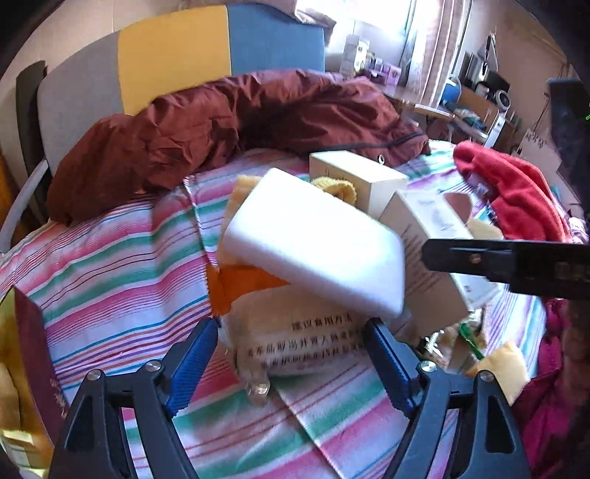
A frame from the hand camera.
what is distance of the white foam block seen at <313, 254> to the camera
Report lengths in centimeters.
10.1 centimeters

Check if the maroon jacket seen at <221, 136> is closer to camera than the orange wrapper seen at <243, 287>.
No

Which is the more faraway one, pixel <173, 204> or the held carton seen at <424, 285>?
Pixel <173, 204>

